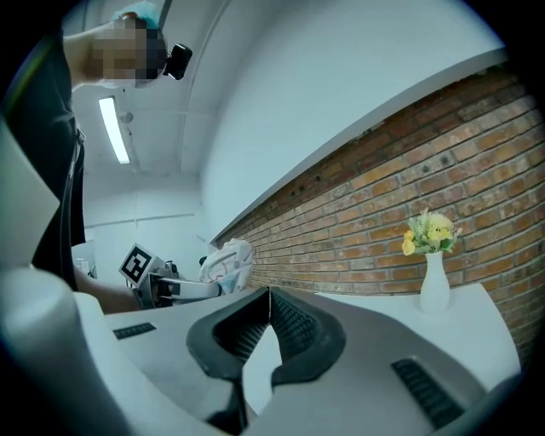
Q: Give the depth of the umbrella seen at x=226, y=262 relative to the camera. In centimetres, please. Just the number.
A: 21.8
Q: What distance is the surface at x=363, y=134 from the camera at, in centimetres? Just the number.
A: 41.8
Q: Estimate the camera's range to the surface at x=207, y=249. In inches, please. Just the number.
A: 91.9
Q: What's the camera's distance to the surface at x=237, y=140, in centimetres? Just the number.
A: 101.0
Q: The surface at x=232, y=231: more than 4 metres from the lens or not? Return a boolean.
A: false
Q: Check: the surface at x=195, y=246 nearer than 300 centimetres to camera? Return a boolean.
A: true
